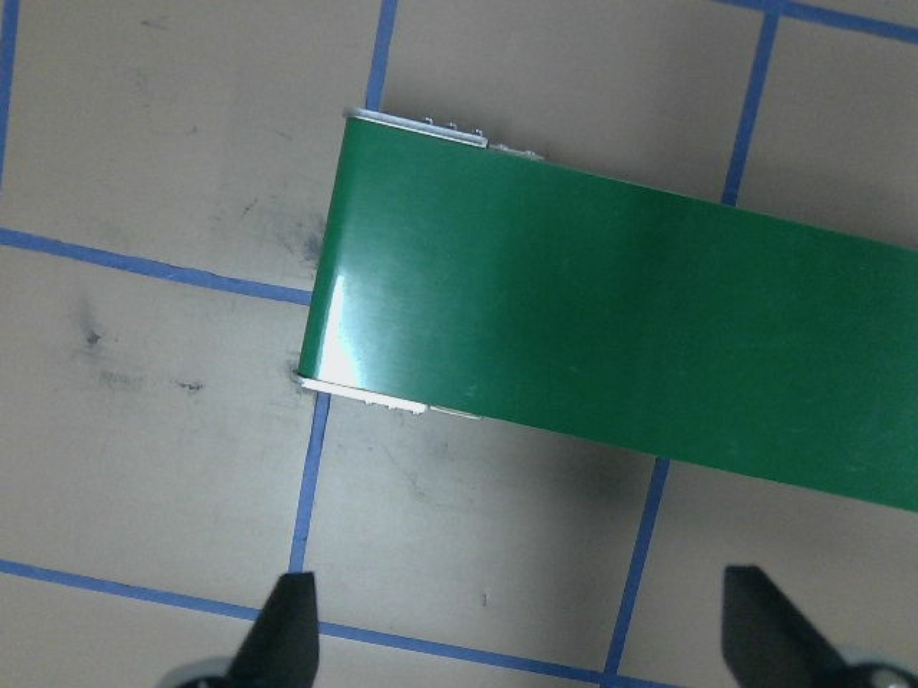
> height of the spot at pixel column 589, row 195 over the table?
About 69 mm.
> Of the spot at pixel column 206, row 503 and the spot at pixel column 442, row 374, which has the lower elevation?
The spot at pixel column 206, row 503.
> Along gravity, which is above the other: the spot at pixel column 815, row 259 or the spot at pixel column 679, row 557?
The spot at pixel column 815, row 259.
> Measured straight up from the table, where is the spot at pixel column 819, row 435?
About 71 mm.
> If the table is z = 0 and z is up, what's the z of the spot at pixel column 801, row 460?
About 73 mm.
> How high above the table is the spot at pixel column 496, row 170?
About 69 mm.
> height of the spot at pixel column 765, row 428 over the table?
About 72 mm.
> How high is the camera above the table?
About 452 mm.
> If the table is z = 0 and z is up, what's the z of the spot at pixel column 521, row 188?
About 69 mm.
